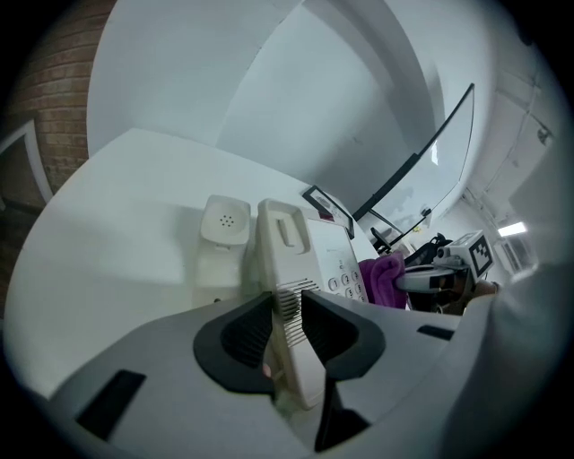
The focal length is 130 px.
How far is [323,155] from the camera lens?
624mm

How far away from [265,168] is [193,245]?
327 mm

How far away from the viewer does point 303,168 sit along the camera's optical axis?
0.65m

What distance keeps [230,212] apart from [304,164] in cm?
62.1

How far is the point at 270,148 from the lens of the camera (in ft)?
1.73

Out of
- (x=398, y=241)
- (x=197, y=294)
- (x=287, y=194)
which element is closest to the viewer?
(x=197, y=294)

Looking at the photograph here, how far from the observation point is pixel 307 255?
0.442ft

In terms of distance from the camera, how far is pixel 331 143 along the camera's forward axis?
22.93 inches

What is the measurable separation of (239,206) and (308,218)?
8.3 centimetres

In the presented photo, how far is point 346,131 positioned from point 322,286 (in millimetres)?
718

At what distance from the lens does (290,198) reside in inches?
13.38

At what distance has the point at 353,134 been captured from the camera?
560 millimetres

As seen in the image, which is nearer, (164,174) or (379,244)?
(164,174)

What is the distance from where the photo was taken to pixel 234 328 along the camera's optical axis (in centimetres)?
6.3

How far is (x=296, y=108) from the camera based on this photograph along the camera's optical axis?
42.3 centimetres

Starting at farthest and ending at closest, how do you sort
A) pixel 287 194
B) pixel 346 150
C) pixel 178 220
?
1. pixel 346 150
2. pixel 287 194
3. pixel 178 220

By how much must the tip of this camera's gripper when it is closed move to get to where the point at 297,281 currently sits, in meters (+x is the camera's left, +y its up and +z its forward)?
(-0.002, 0.006, 0.003)

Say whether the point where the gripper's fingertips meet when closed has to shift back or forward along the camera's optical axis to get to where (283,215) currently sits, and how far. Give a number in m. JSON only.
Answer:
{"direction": "forward", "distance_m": 0.034}

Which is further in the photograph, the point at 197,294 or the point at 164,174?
the point at 164,174

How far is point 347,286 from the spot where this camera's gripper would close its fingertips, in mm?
87

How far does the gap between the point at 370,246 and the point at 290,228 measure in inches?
18.85

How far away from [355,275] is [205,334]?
0.619 feet

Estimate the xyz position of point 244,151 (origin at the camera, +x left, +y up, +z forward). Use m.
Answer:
(0.171, 0.314, 0.501)

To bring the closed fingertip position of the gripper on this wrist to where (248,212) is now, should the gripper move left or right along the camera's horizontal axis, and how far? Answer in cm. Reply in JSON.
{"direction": "left", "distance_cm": 4.3}

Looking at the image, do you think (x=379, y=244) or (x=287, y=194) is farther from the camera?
(x=379, y=244)

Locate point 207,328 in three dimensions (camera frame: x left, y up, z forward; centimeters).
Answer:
(4.0, -5.2, 5.4)

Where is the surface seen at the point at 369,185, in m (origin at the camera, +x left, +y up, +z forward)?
(-0.622, 0.316, 0.897)
